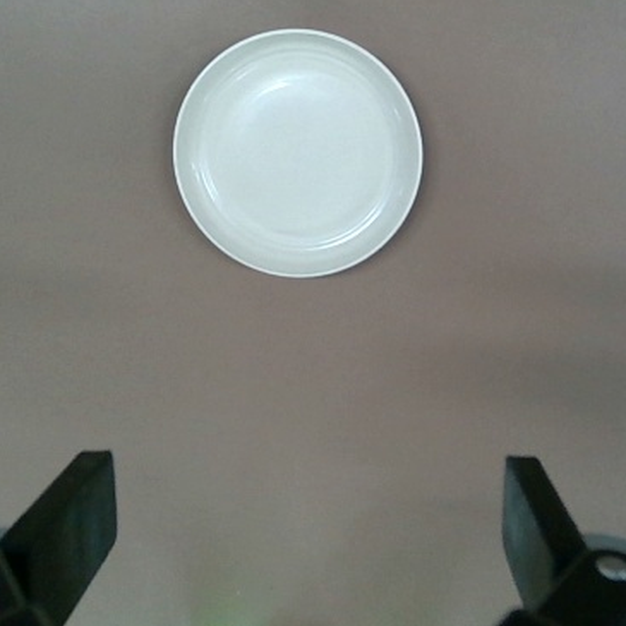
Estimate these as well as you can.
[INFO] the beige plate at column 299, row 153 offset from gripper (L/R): 1.4 in left.
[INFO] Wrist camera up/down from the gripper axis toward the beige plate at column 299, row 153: Up.
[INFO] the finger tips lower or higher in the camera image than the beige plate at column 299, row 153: Lower.
